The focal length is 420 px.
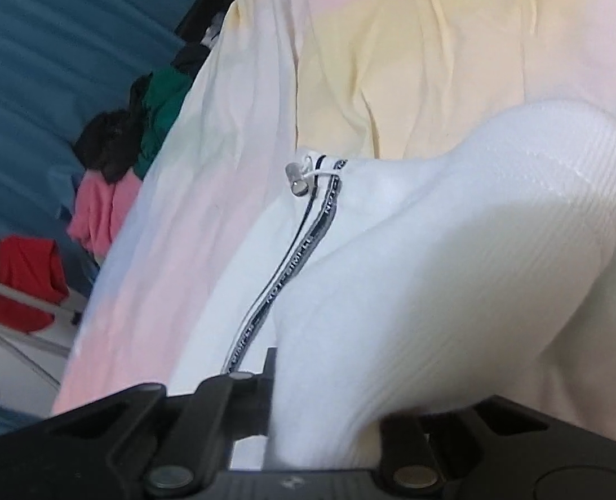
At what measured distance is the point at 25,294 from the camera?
1115mm

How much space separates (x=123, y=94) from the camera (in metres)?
1.413

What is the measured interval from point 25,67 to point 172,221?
1339 millimetres

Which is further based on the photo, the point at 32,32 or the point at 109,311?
the point at 32,32

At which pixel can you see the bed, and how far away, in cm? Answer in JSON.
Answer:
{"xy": [428, 19], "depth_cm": 26.6}

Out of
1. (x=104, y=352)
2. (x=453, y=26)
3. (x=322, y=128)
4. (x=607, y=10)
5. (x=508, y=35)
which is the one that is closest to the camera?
(x=607, y=10)

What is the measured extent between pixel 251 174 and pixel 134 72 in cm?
135.7

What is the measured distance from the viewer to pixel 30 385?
1.512 m

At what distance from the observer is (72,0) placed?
1.194m

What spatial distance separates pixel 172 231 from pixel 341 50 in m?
0.250

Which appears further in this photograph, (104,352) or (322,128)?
(104,352)

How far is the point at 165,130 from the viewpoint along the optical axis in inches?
41.38

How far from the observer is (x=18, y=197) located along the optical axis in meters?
1.282

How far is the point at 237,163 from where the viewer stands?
38.7 cm

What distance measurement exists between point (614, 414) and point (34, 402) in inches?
81.37

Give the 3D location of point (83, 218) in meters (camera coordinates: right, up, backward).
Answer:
(-0.740, 0.109, -1.248)

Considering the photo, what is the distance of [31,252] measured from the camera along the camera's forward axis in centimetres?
110.6

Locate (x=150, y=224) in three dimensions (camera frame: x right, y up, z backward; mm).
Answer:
(-191, 32, -486)
